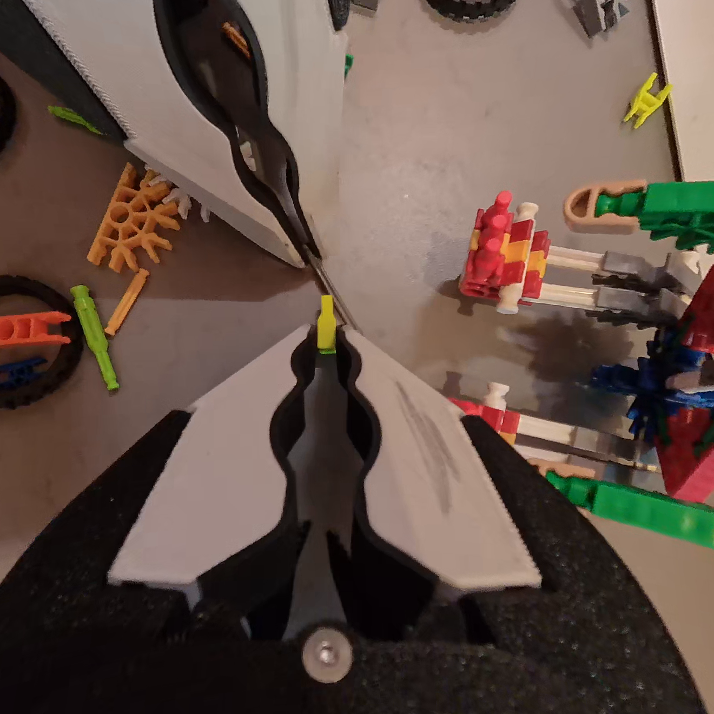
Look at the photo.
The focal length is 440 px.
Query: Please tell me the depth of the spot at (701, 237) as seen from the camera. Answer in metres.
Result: About 0.103 metres.
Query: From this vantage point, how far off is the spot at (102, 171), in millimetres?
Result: Somewhere near 157 millimetres.
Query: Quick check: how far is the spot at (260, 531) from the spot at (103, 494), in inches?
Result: Estimated: 1.2 inches.
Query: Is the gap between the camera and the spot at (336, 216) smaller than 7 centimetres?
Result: nope
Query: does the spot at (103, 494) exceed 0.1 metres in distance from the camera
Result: nope
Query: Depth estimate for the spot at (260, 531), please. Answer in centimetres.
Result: Approximately 6.8 centimetres.
